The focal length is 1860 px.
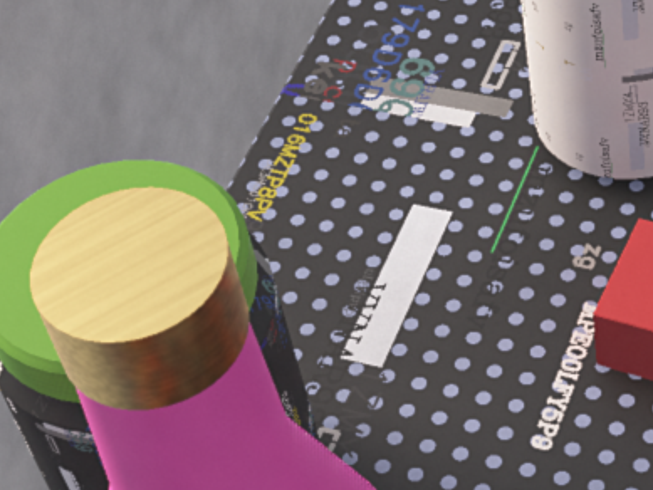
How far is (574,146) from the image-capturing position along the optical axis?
57.3cm

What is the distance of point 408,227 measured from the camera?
1.917 feet

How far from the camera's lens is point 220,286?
0.275m

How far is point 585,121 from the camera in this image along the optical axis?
1.841 ft

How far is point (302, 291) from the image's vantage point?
57.4cm

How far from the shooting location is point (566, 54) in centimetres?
54.4

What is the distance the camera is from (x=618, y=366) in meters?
0.534
